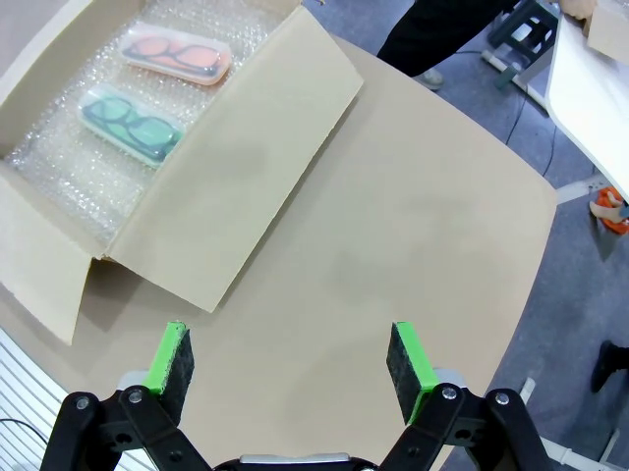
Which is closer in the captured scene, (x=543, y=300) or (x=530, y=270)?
(x=530, y=270)

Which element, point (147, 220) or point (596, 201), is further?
point (596, 201)

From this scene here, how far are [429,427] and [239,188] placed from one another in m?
0.299

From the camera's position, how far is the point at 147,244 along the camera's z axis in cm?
30.2

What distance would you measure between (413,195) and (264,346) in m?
0.255

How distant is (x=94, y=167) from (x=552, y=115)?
0.734m

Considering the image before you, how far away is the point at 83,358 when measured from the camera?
13.76 inches

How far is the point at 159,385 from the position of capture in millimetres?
106

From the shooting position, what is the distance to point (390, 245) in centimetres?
41.9

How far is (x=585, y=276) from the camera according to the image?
1.451m

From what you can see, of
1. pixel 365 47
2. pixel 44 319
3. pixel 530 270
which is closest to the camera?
pixel 44 319

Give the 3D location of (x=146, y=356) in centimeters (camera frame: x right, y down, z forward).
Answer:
(-19.2, 13.2, 36.2)

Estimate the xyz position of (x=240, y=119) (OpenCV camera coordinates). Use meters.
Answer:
(-0.074, -0.121, 0.332)

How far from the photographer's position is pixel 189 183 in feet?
1.032

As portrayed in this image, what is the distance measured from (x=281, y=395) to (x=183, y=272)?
177 millimetres

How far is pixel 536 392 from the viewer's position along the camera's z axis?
131.6 cm

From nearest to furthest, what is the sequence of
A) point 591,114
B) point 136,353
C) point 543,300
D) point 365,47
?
point 136,353 → point 591,114 → point 543,300 → point 365,47

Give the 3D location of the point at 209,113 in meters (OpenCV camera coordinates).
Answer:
(-0.100, -0.122, 0.313)

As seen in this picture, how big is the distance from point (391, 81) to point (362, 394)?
41.2 cm

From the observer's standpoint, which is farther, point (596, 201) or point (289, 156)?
point (596, 201)

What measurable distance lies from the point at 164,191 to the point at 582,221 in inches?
77.07

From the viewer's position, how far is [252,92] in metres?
0.334

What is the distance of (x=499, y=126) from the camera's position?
1.516 metres
